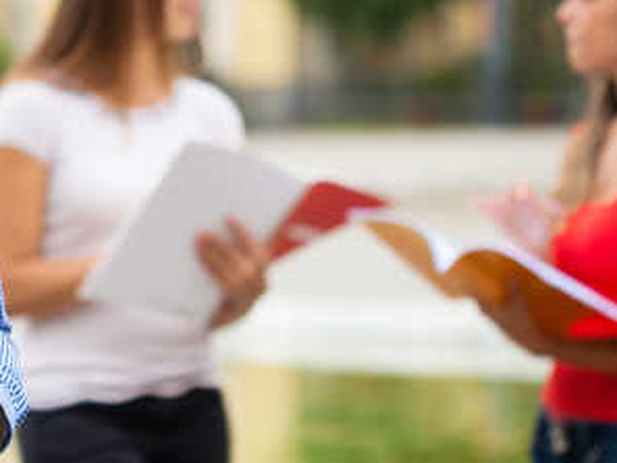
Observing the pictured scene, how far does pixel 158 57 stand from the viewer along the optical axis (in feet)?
26.1

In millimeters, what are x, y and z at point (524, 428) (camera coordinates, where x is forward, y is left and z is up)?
(16623, -852, -779)

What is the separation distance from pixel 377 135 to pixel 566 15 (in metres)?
39.7

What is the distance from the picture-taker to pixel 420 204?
109 ft

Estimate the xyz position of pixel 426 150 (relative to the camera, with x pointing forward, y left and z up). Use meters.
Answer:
(41.90, -1.18, 0.81)

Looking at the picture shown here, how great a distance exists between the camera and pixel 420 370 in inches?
779

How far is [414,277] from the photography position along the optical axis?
24.7 meters

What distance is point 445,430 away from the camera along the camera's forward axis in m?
16.7

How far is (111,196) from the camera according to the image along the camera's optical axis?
25.1ft

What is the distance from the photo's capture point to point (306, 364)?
66.5 ft

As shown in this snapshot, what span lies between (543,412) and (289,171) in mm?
593

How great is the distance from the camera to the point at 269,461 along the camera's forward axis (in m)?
15.6

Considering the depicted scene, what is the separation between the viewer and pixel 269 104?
50.0 m

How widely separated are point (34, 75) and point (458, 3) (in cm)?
4225

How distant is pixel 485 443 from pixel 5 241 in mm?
8677

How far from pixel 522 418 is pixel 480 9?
3262 centimetres

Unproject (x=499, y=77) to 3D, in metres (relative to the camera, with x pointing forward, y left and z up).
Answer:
(47.60, -2.16, 1.74)

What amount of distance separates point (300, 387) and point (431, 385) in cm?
59
